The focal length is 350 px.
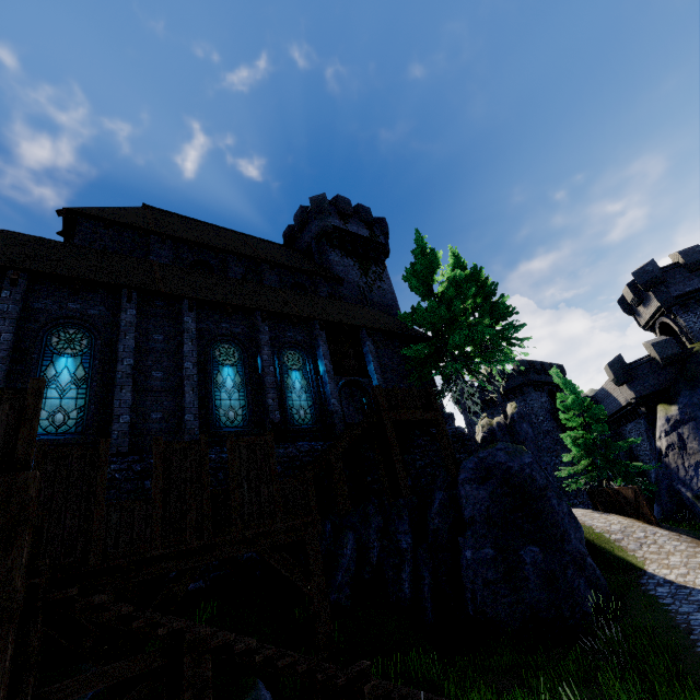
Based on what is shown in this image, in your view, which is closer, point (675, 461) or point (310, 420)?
point (310, 420)

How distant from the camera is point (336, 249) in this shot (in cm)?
2698

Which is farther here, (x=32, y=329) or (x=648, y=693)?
(x=32, y=329)

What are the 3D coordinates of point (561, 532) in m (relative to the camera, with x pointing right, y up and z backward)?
(7.74, -6.66, -12.80)

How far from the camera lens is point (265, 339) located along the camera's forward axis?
15000 millimetres

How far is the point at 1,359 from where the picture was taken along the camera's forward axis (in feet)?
31.7

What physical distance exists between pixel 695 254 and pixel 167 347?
3545 centimetres

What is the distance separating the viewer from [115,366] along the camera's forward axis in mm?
11602

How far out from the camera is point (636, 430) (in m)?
31.0

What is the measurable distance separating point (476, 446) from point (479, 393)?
109ft

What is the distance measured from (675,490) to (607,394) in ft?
37.3

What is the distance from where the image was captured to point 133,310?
12398mm

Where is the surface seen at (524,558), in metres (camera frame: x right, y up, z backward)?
(5.99, -7.15, -12.01)

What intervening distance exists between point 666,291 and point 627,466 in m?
13.5

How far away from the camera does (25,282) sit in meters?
11.1

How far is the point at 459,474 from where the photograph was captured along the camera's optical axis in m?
13.4

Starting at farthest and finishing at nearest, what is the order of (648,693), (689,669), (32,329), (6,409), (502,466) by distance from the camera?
(502,466), (32,329), (689,669), (648,693), (6,409)

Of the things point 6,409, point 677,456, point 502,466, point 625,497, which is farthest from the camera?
point 677,456

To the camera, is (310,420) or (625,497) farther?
(625,497)

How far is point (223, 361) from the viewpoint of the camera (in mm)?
13984

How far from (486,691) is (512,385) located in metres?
39.0

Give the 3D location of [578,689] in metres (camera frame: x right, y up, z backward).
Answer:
(5.44, -8.10, -8.35)

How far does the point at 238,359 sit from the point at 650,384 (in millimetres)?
29607
